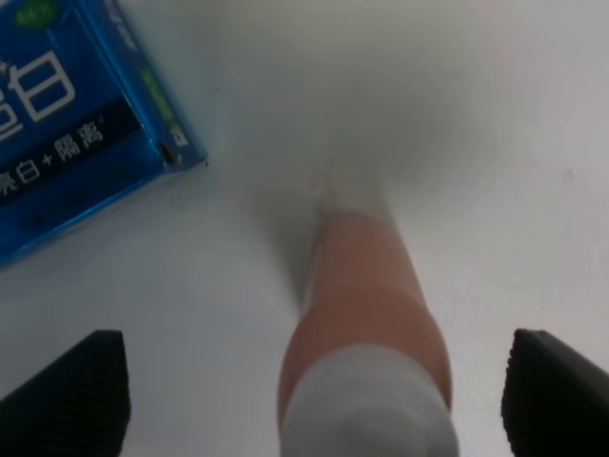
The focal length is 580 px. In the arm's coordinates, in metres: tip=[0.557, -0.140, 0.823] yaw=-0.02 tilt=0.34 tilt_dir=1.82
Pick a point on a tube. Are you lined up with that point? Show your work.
Tube: pixel (366, 314)
Where the gripper would land: (318, 373)
Error right in the image ~ 0.009 m
Error up in the image ~ 0.016 m
Image right, in the arm's axes = (cos(yaw), sin(yaw)) = (cos(-0.02), sin(-0.02)) = (1.000, -0.020)
Image up, in the arm's axes = (-sin(yaw), cos(yaw)) = (0.020, 1.000)
Move = error right * image right + error up * image up = 0.009 * (1.000, -0.020) + 0.016 * (0.020, 1.000) = (0.009, 0.016) m
Target = tip + move = (0.557, -0.140) + (0.009, 0.016) = (0.566, -0.124) m
Distance to move = sqrt(0.009**2 + 0.016**2) = 0.018 m
Lined up (within 0.02 m)? 0.018 < 0.02, so yes
